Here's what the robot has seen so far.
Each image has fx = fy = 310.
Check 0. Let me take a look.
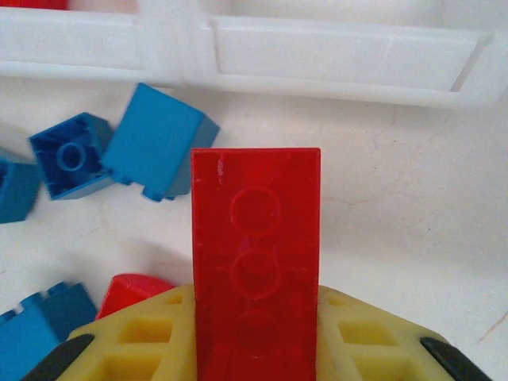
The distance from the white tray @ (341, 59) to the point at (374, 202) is 2.8 in.
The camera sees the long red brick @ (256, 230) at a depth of 2.9 in.
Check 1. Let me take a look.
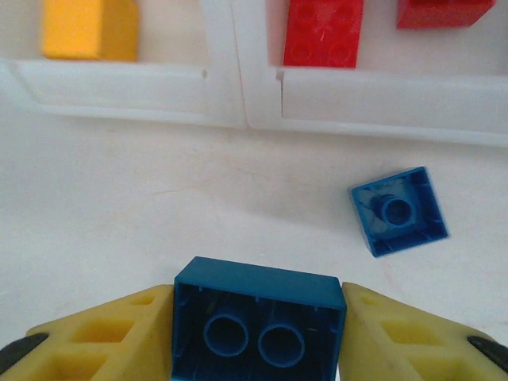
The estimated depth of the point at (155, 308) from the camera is 3.0 in.
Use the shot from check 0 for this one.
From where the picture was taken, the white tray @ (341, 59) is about 4.4 in away.
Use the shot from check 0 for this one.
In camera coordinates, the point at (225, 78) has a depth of 4.8 in.
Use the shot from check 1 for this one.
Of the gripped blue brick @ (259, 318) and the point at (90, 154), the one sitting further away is the point at (90, 154).
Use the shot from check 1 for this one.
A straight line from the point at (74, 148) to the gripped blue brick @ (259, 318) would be 6.2 in long.
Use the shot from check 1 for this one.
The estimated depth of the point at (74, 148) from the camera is 7.3 in.
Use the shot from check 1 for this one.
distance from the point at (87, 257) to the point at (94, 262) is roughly 0.2 in
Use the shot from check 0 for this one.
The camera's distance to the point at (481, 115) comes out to 5.6 in.
